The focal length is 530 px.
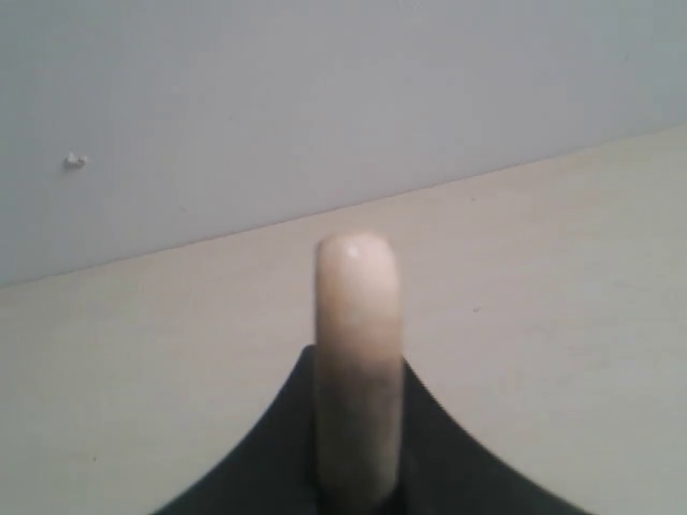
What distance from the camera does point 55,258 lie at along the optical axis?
620mm

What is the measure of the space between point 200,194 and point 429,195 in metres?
0.244

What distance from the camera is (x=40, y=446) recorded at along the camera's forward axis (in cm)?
39.0

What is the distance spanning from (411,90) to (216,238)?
0.878 feet

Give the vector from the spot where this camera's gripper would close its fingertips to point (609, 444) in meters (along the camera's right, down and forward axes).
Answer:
(0.136, 0.072, 0.154)

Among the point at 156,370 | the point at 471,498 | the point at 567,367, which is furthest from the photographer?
the point at 156,370

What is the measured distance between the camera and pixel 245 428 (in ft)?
1.149

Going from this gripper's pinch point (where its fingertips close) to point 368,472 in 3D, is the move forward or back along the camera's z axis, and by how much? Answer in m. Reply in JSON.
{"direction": "back", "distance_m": 0.047}

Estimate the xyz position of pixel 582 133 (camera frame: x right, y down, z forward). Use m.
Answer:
(0.236, -0.102, 0.523)

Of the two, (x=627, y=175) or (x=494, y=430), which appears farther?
(x=627, y=175)

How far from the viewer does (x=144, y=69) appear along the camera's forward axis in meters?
0.501

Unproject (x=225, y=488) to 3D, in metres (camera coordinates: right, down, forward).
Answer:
(-0.014, 0.031, 0.066)

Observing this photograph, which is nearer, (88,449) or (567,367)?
(567,367)

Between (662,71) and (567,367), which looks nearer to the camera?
(567,367)

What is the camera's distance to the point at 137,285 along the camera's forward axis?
1.819ft

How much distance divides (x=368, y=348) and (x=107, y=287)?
561mm

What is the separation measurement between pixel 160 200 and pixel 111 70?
139 millimetres

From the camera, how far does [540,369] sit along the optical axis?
32.4 cm

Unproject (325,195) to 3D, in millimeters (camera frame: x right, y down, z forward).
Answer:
(-17, -45, 567)

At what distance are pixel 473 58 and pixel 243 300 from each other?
1.000 feet

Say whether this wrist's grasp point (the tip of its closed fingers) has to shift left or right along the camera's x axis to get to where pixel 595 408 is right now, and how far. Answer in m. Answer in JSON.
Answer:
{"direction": "right", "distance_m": 0.137}

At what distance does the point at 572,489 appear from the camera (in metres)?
0.261

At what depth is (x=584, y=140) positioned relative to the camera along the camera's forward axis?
20.75 inches

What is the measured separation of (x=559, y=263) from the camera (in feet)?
1.314

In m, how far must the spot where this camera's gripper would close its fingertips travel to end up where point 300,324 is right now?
0.309

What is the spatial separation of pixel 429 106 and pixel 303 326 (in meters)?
0.246

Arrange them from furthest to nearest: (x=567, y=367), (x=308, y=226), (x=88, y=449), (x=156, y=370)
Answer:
(x=308, y=226) → (x=156, y=370) → (x=88, y=449) → (x=567, y=367)
